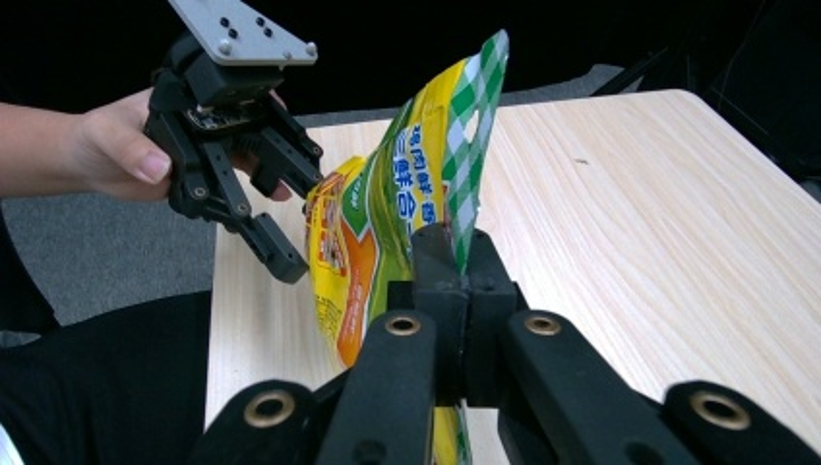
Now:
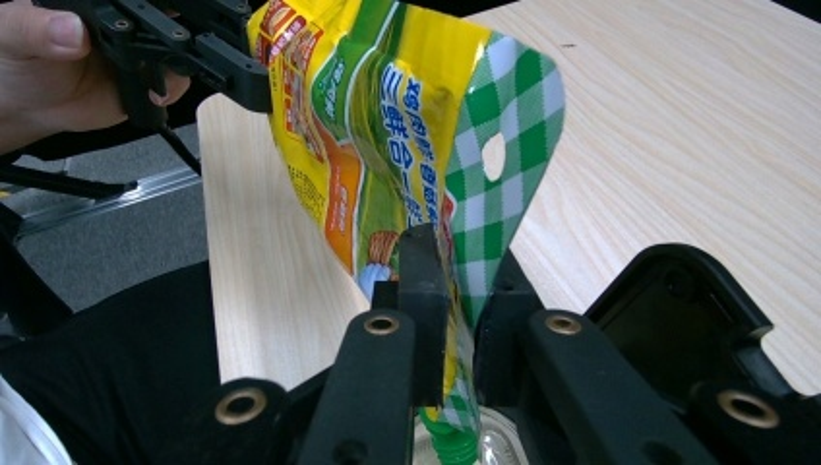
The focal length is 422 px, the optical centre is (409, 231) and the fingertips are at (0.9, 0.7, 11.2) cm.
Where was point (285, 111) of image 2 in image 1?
[319, 242]
